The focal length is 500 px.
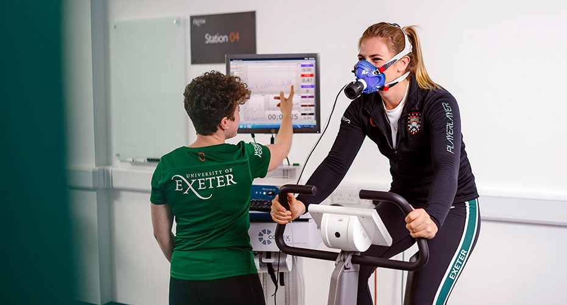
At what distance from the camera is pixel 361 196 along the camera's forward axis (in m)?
1.18

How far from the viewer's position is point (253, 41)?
114 inches

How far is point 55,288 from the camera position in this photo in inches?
66.6

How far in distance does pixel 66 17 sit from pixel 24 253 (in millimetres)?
1492

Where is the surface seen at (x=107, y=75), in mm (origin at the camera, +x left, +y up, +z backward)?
(1191, 522, -3355)

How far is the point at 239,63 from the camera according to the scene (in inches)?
90.0

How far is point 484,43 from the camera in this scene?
2389 millimetres

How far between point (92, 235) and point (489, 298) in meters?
2.46

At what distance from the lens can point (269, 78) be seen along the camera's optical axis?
2.27 m

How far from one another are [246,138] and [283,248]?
1.63 meters

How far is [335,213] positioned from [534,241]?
61.0 inches

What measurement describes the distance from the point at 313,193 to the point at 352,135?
0.53 metres

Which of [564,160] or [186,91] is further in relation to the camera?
[564,160]

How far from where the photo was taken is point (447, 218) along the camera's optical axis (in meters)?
1.67

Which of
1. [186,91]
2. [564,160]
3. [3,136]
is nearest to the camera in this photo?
[3,136]

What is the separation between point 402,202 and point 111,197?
8.91 ft

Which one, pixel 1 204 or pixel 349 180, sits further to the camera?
pixel 349 180

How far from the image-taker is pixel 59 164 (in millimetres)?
1547

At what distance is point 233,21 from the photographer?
2.94 metres

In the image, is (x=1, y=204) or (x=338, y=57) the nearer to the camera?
(x=1, y=204)

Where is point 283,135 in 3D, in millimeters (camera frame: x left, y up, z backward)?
(-1, 68, -2010)

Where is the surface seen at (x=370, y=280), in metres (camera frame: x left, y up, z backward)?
(-0.47, -0.70, -2.71)

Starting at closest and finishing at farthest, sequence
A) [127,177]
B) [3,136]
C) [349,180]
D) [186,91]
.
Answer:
[3,136] < [186,91] < [349,180] < [127,177]
